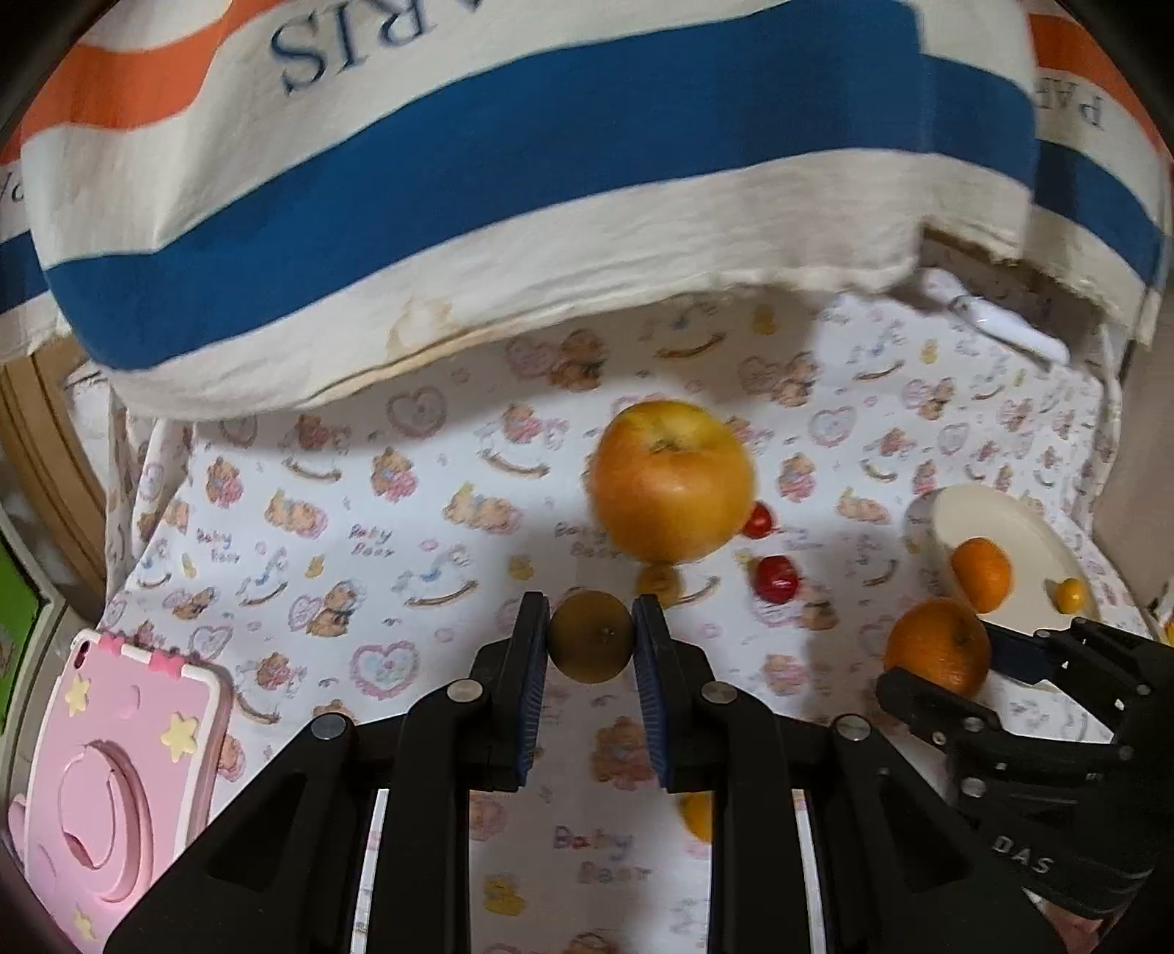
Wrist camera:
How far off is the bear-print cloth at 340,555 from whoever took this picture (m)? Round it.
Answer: 0.25 m
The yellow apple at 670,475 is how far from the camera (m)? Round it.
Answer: 0.20 m
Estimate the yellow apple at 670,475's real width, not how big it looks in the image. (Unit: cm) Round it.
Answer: 8 cm
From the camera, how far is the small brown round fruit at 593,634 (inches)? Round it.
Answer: 4 in
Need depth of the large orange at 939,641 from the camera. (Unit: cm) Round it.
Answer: 12 cm
